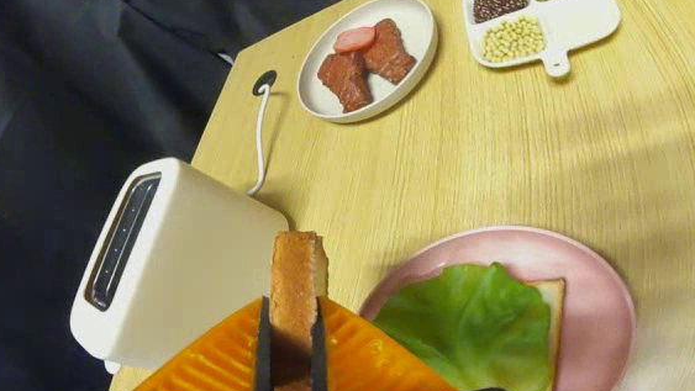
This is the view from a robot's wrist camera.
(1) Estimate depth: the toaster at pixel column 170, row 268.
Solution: Around 29.3 cm
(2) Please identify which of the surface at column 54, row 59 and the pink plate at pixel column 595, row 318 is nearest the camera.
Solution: The pink plate at pixel column 595, row 318
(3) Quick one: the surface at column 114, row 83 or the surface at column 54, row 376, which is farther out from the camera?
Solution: The surface at column 114, row 83
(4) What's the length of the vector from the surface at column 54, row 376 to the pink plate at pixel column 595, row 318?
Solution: Around 99.8 cm
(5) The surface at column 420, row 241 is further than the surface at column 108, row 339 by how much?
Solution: Around 9.1 cm
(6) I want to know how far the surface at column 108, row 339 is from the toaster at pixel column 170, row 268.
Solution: Around 8.5 cm
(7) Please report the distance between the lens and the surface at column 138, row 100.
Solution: Around 95.0 cm
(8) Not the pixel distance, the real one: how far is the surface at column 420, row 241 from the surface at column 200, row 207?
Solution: Around 18.5 cm
